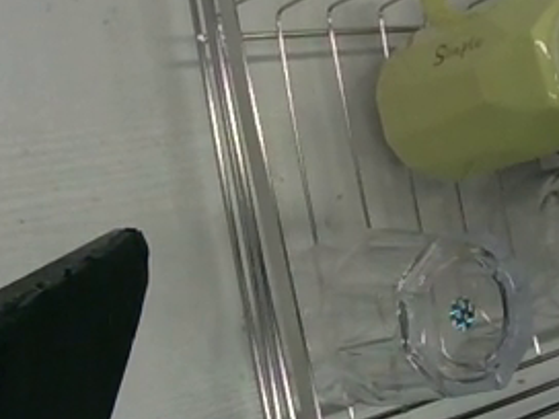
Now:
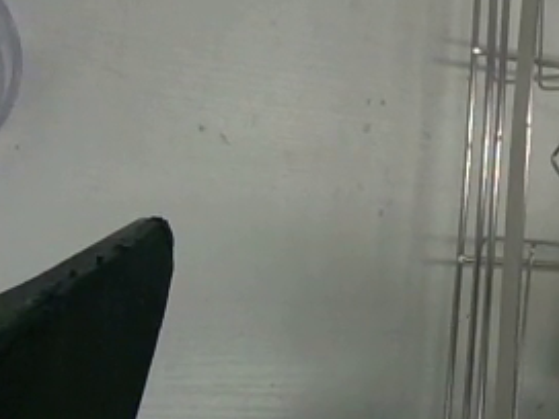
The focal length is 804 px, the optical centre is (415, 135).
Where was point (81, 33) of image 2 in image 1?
out of view
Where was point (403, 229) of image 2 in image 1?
[137, 34]
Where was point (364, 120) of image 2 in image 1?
out of view
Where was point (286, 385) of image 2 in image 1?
[39, 217]
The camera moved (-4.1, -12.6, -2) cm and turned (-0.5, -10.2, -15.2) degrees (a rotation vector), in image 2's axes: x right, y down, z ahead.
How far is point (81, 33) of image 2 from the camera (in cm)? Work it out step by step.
Match in image 1: out of view, so can't triangulate
Estimated depth ≈ 36.7 cm
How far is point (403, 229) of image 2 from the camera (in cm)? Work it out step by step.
Match in image 1: (137, 34)
Lens distortion: small
Corrected for the turn = (137, 34) rotated by (0.5, 10.2, 15.2) degrees = (323, -17)
Parallax in y = -17 − 229 = -246 px
Pixels from centre = -17 − 135 = -152 px
Depth = (focal length × move down − pixels from centre × move ahead) / parallax = (804 × (-12.6) − (-152) × (-2)) / (-246) = (-10130.4 − 304) / (-246) = -10434.4 / (-246) = 42.4 cm
